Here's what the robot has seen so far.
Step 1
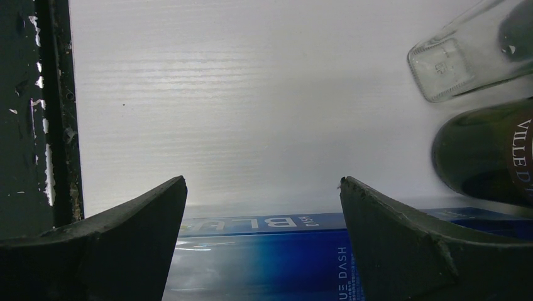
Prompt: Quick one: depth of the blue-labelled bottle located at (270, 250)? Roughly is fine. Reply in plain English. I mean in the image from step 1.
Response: The blue-labelled bottle located at (270, 250) lies at roughly 17 centimetres from the camera.

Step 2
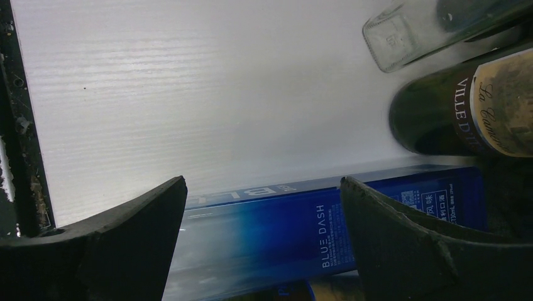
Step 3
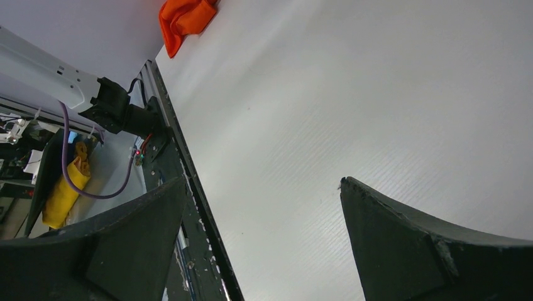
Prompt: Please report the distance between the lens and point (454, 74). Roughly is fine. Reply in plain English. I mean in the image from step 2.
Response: Point (454, 74) appears at a camera distance of 19 centimetres.

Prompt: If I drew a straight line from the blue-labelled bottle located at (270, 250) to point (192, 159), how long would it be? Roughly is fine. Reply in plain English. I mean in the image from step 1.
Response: The segment joining the blue-labelled bottle located at (270, 250) and point (192, 159) has a length of 10 centimetres.

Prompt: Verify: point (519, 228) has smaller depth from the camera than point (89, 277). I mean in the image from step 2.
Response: No.

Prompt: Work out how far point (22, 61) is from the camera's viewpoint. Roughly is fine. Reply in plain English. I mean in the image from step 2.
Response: Point (22, 61) appears at a camera distance of 19 centimetres.

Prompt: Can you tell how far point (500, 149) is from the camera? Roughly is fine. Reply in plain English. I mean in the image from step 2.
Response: Relative to the camera, point (500, 149) sits at a depth of 17 centimetres.

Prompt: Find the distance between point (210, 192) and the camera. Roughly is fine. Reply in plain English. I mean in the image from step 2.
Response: Point (210, 192) is at a depth of 22 centimetres.

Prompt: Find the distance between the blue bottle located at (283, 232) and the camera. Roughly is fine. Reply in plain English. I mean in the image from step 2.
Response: The camera is separated from the blue bottle located at (283, 232) by 18 centimetres.

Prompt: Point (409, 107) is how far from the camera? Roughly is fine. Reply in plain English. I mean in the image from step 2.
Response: Point (409, 107) appears at a camera distance of 23 centimetres.

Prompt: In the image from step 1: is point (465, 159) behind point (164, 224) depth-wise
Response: Yes.

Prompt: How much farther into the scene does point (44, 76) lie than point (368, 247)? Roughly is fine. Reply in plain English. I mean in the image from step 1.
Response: Measured from the camera, point (44, 76) sits behind point (368, 247) by 10 centimetres.

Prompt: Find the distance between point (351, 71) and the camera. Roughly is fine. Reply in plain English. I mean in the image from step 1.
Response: The estimated depth of point (351, 71) from the camera is 23 centimetres.

